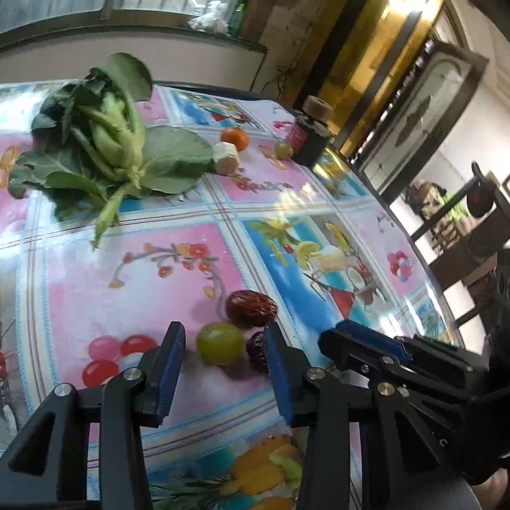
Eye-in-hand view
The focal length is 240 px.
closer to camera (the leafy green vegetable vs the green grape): The green grape.
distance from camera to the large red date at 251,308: 5.1 inches.
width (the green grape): 1.0 inches.
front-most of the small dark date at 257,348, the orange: The small dark date.
